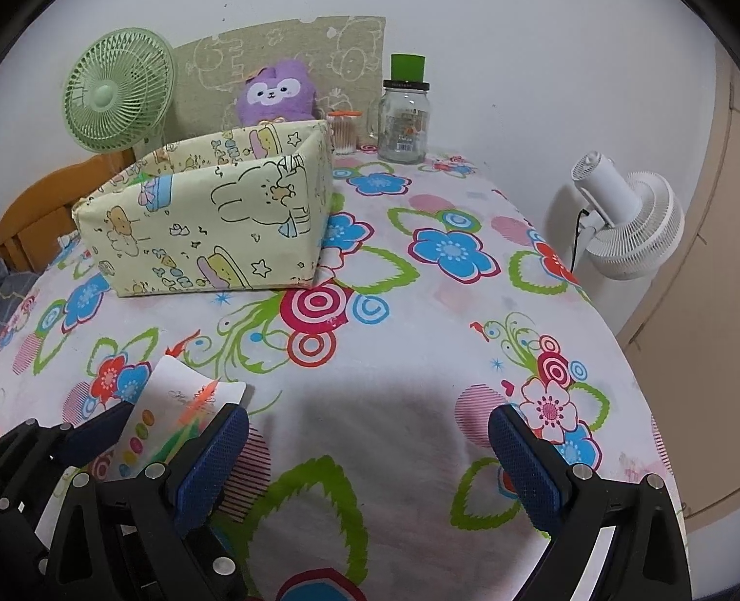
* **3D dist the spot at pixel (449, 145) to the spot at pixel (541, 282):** 452 mm.
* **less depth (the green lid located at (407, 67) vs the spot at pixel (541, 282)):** The spot at pixel (541, 282).
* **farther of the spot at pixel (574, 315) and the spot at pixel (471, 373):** The spot at pixel (574, 315).
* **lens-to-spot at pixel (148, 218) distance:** 154 mm.
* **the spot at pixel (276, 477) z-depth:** 118 mm.
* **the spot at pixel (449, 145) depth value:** 562 mm.
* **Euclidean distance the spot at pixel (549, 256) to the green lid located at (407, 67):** 342 mm.
